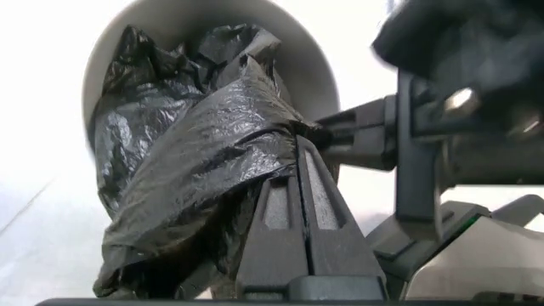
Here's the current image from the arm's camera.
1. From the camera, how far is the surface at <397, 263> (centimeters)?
approximately 26.8 cm
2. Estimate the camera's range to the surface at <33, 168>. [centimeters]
approximately 39.3 cm
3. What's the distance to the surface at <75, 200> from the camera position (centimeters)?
approximately 40.5 cm
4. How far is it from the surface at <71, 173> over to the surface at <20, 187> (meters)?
approximately 0.063 m
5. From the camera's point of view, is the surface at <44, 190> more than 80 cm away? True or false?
false
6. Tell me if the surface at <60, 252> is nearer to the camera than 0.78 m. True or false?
true
